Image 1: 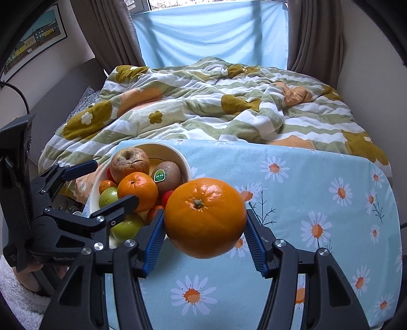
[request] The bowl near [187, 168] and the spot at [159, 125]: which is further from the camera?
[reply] The spot at [159, 125]
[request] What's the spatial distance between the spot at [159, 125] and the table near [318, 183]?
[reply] 625 millimetres
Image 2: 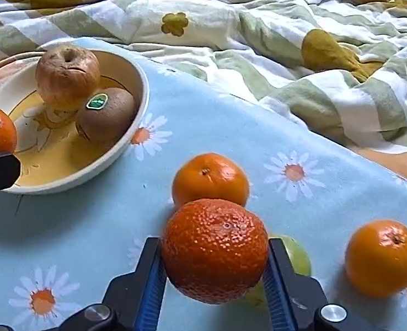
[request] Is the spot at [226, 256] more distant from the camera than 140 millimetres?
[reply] No
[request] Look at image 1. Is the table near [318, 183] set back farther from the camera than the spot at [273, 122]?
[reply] No
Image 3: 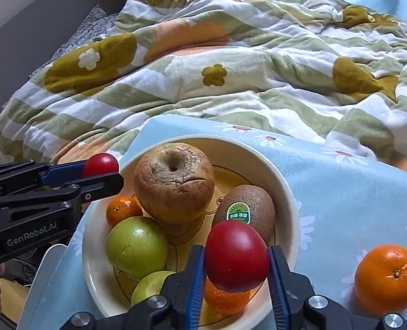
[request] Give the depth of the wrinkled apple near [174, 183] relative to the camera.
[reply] 194 millimetres
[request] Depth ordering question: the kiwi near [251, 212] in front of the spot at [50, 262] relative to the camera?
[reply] Yes
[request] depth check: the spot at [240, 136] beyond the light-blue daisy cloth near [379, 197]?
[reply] Yes
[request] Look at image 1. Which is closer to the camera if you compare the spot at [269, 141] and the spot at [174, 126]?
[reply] The spot at [269, 141]
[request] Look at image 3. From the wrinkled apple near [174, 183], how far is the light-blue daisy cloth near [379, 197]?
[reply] 194 millimetres
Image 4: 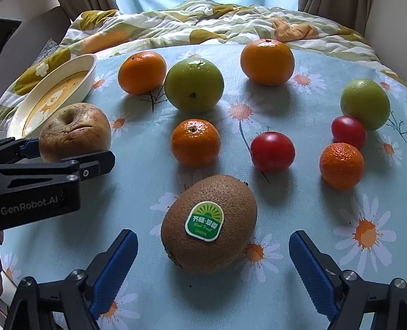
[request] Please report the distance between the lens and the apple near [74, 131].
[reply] 131 millimetres
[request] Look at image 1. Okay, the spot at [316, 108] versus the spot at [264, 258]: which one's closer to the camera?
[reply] The spot at [264, 258]
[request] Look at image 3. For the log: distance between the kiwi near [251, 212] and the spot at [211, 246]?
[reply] 87 millimetres
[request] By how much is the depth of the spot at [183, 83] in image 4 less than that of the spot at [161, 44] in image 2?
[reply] 584 millimetres
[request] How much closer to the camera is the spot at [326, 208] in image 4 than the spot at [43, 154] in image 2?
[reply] 186 millimetres
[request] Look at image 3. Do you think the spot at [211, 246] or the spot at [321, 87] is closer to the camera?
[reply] The spot at [211, 246]
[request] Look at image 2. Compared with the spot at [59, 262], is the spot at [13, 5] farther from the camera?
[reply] Yes
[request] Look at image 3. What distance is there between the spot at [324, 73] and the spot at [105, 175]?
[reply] 550 millimetres
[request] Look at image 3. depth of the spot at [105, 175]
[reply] 191 millimetres
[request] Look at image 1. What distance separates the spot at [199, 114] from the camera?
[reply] 646 millimetres
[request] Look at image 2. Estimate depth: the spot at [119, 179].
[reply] 300 millimetres
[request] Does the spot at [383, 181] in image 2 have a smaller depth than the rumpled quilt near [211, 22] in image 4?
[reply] Yes
